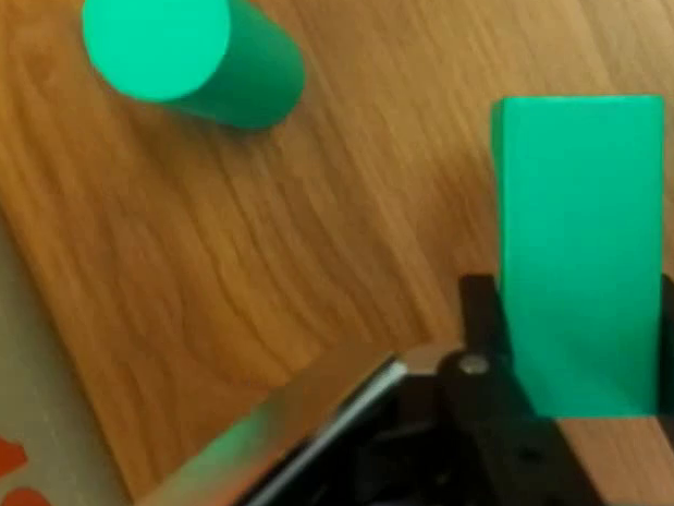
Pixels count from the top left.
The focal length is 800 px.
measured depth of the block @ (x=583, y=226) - 15 cm
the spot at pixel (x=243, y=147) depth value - 23 cm
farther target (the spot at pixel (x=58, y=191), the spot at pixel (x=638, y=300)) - the spot at pixel (x=58, y=191)
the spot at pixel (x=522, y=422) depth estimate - 10 cm
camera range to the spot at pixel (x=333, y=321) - 23 cm
